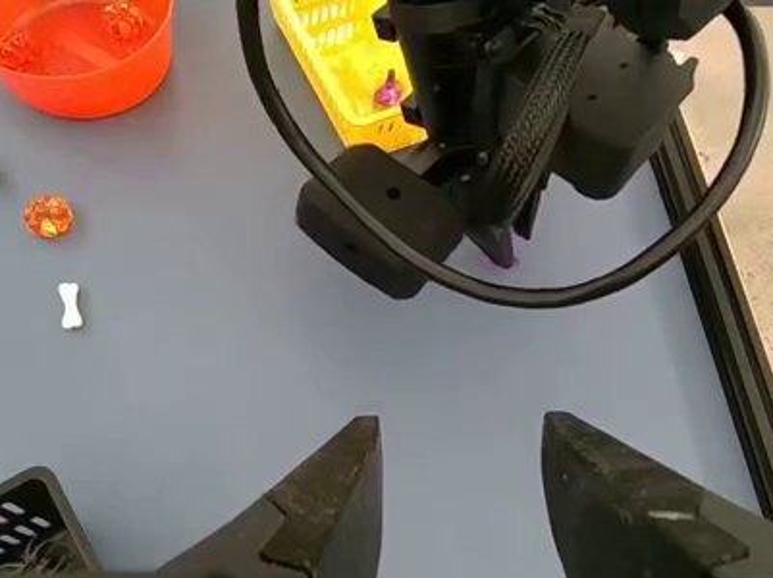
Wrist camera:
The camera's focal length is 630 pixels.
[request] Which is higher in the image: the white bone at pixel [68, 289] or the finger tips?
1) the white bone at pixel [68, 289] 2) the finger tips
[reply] 1
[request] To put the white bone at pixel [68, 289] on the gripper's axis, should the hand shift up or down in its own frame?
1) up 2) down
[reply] 2
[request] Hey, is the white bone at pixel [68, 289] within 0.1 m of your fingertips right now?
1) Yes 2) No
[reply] 2
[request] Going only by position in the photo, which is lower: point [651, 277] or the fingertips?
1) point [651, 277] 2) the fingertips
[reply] 2
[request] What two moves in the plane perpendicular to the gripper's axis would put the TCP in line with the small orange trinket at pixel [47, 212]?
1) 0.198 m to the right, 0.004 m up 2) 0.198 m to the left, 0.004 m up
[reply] 2
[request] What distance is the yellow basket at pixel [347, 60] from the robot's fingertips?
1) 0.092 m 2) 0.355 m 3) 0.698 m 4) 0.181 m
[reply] 2
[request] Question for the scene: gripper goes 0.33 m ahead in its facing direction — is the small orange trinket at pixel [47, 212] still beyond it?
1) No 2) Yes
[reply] 1
